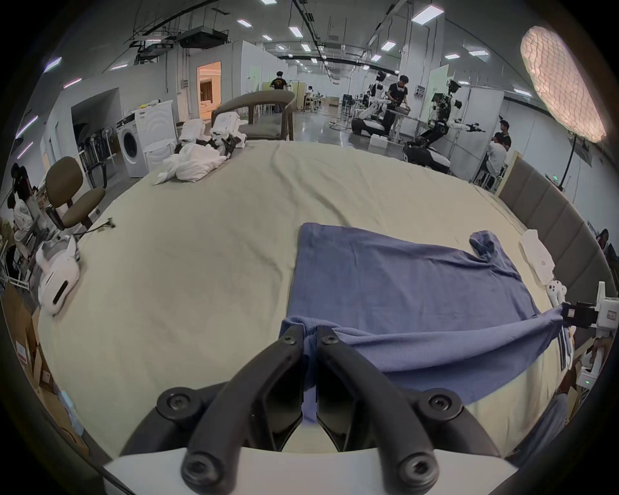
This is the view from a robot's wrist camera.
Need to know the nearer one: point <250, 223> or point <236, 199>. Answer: point <250, 223>
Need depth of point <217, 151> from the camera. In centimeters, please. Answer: 53.4
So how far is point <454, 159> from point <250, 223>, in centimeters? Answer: 373.0
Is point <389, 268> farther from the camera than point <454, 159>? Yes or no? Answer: No.
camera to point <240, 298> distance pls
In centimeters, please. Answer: 23.5
